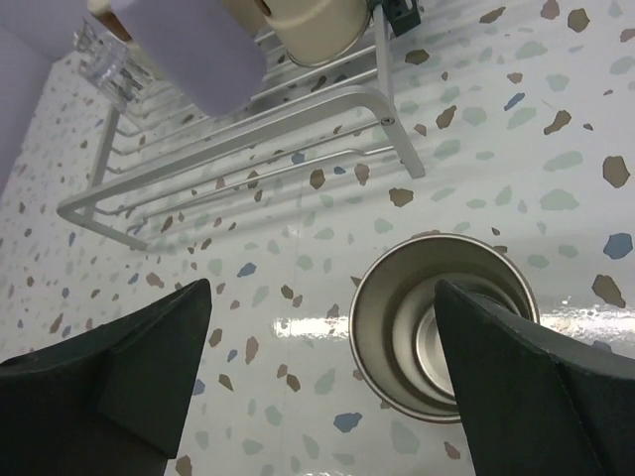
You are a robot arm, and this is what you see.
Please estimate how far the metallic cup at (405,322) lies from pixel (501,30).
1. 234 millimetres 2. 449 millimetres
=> 1
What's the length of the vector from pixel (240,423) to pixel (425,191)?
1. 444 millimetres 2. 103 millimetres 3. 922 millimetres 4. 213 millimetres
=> 4
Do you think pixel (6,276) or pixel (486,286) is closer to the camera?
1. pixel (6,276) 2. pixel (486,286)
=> 2
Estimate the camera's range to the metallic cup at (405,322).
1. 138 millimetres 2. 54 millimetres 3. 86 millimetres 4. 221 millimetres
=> 4
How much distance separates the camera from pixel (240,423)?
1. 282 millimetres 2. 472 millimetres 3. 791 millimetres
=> 1
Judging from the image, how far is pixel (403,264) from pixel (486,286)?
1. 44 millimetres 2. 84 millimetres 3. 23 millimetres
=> 1
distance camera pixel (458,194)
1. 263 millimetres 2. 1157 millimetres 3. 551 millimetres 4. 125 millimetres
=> 1
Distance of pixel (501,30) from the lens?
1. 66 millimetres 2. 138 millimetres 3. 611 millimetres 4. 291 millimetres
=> 4
